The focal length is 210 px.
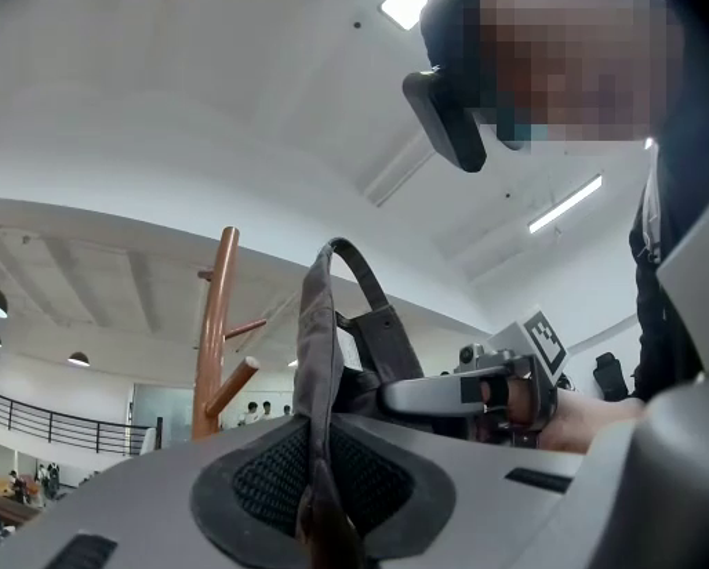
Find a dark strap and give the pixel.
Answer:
(364, 272)

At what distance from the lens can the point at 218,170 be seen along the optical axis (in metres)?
1.098

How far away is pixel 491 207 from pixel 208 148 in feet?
10.707

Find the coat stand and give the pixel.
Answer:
(214, 333)

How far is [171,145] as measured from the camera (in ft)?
3.158

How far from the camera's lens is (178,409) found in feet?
11.408

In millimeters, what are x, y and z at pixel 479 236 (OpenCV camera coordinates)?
(1921, -756, 3065)

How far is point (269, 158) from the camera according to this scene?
153.7cm

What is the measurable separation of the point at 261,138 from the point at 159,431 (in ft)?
20.169

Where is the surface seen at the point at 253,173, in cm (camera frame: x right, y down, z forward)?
(-67.8, -80.4, 128.8)

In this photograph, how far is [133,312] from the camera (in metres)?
2.814

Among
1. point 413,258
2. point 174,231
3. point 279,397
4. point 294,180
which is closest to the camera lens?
point 174,231

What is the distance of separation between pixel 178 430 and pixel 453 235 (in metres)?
7.087

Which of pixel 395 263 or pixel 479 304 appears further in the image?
pixel 479 304

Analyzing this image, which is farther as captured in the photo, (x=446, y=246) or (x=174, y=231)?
(x=446, y=246)

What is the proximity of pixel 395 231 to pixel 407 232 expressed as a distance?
0.319 meters

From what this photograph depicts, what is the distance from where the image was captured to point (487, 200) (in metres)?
2.576

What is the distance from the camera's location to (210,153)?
44.73 inches

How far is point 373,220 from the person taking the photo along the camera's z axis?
209.0 cm
